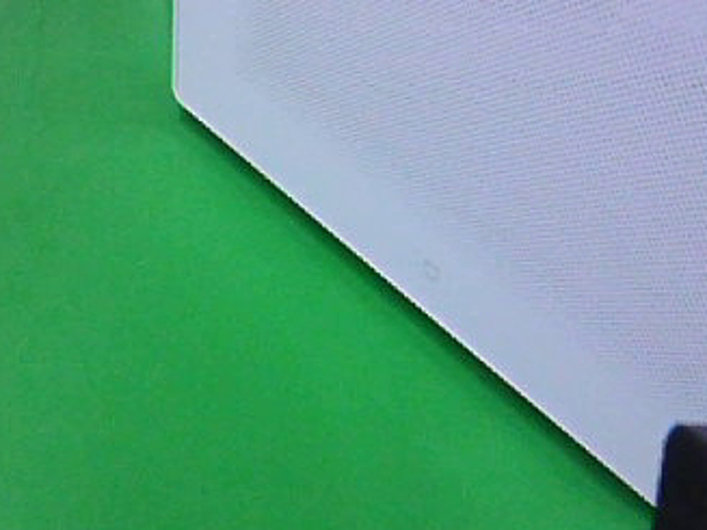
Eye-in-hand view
### Compare the microwave door @ <589, 104> with the spot at pixel <526, 507>: which one is closer to the camera? Use a full sentence.
Weighing the microwave door @ <589, 104> against the spot at pixel <526, 507> for camera distance, the nearer is the microwave door @ <589, 104>.

### What distance is the spot at pixel <206, 271> from the camera at? Use a full sentence.
Judging by eye, the spot at pixel <206, 271> is 0.482 m from the camera.

### Is it the spot at pixel <109, 83> or the spot at pixel <310, 455> that's closer to the camera? Use a full sentence.
Comparing the spot at pixel <109, 83> and the spot at pixel <310, 455>, the smaller distance from the camera belongs to the spot at pixel <310, 455>.

### Which one is farther, camera-wise: the spot at pixel <202, 446> or the spot at pixel <163, 236>? Use a full sentence.
Between the spot at pixel <202, 446> and the spot at pixel <163, 236>, the object deeper in the scene is the spot at pixel <163, 236>.

### From where this photo was taken, how far away is the spot at pixel <39, 301>? Use a full sentence.
In this image, the depth of the spot at pixel <39, 301> is roughly 0.463 m.

### What is the distance between the spot at pixel <206, 271> and the microwave door @ <589, 104>, measured point to point? Use a full sentence.
The spot at pixel <206, 271> and the microwave door @ <589, 104> sit about 0.211 m from each other.

